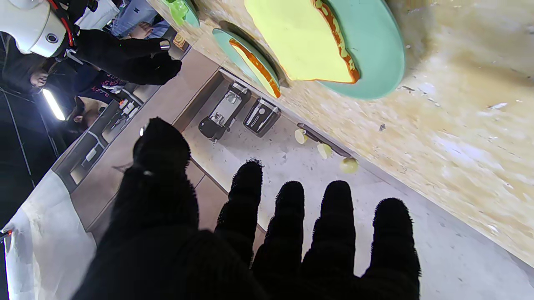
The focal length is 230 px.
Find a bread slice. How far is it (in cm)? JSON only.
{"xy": [264, 76], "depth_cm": 43.2}
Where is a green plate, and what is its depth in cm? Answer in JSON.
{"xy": [364, 16], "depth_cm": 16.3}
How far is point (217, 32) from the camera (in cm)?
44.0
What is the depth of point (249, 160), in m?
0.715
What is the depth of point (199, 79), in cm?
85.3
